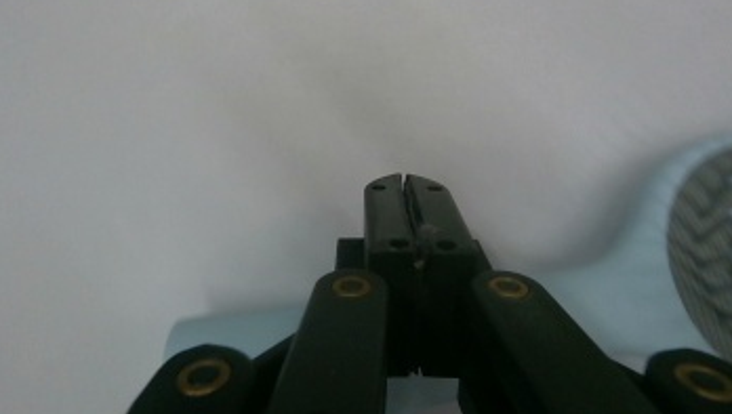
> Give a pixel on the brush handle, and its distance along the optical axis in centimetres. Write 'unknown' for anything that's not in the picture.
[606, 286], 10 centimeters
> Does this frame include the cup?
no
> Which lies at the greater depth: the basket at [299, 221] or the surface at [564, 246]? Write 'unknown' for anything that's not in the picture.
unknown
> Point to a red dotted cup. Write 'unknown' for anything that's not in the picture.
unknown
